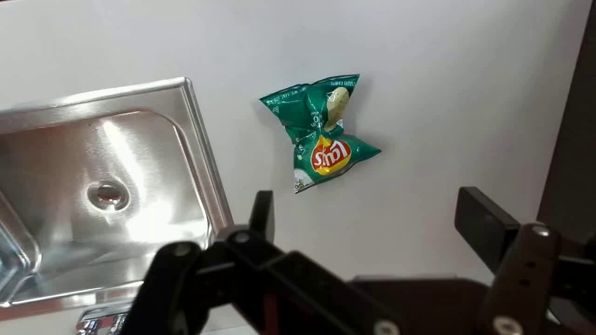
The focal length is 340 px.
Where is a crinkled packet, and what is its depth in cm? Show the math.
Location: (307, 105)
Opposite edges: (308, 84), (341, 173)
Span in pixels = √((341 - 308)² + (173 - 84)²) = 95 px
True span ≈ 12.0 cm
Depth = focal length · true span / span in pixels = 340 · 12.0 / 95 = 42.9 cm
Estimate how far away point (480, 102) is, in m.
0.480
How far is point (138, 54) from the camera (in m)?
0.417
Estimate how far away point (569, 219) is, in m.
0.513
